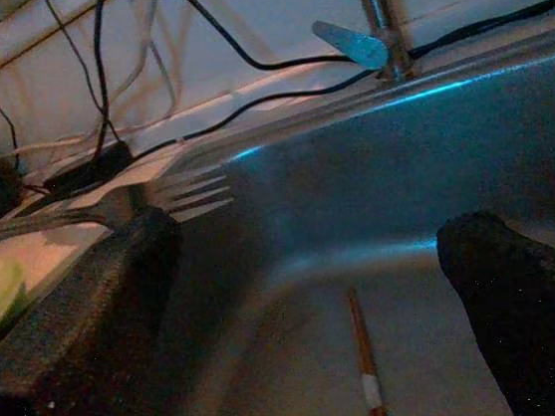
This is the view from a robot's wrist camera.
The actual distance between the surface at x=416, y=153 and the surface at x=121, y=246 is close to 33.2 centimeters.
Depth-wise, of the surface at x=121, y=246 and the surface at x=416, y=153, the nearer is the surface at x=121, y=246.
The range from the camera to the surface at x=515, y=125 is 31.7 centimeters.
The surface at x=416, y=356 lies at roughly 34.2 centimeters from the camera.
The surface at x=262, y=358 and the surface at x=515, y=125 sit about 31.8 centimeters from each other.
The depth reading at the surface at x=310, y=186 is 42.0 centimeters.
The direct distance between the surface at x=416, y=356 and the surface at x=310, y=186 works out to 19.0 centimeters.
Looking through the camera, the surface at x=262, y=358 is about 41.0 centimeters away.
